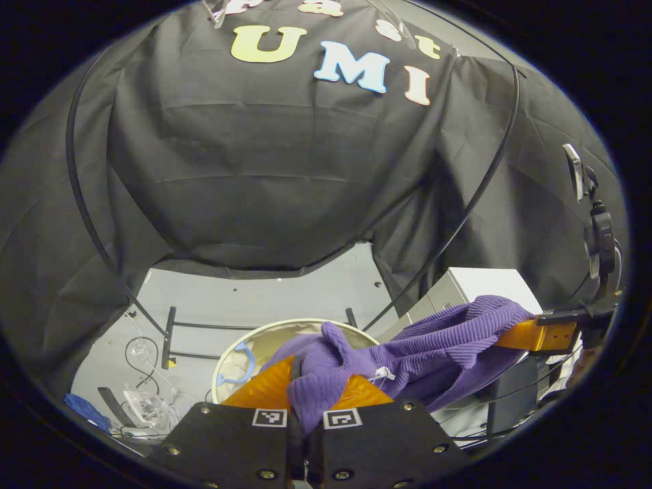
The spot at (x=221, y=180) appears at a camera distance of 77 cm.
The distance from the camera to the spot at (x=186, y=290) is 79 cm.
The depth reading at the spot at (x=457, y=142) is 86 cm.
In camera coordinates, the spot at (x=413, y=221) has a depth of 127 cm.
